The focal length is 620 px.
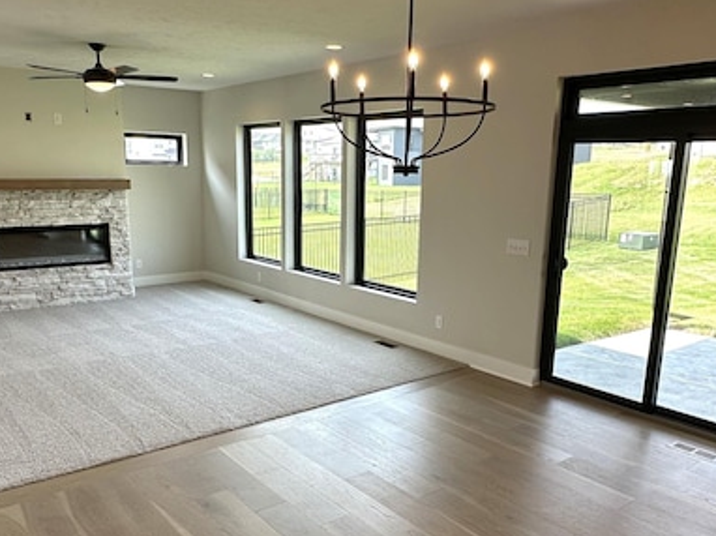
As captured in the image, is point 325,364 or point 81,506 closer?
point 81,506

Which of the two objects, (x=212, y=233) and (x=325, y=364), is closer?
(x=325, y=364)

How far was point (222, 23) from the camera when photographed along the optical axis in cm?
456

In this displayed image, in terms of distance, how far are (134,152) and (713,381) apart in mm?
7069

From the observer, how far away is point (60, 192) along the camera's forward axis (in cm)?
719

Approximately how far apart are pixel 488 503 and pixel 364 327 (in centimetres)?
337

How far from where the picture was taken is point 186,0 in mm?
3970

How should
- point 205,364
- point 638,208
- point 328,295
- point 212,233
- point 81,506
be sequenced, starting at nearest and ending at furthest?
point 81,506 < point 638,208 < point 205,364 < point 328,295 < point 212,233

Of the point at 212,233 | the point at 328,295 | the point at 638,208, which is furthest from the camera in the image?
the point at 212,233

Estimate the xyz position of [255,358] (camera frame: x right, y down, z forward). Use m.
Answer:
(-0.88, 0.79, 5.31)

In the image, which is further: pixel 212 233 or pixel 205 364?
pixel 212 233

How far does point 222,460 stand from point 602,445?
230 centimetres

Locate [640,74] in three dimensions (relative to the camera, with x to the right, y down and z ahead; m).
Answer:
(1.81, -1.24, 4.11)

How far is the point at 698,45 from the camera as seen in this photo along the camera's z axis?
12.2 feet

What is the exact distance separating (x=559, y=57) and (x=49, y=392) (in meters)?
4.34

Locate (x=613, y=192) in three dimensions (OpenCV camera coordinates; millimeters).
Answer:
(1783, -521, 4398)

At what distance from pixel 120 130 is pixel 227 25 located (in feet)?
11.6

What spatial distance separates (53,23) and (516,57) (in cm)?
338

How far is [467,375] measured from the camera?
16.5 feet

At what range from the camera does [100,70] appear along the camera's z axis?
16.9 feet

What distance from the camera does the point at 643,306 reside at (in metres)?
4.29

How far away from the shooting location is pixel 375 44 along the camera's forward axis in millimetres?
5229

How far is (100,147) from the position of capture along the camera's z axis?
24.4ft
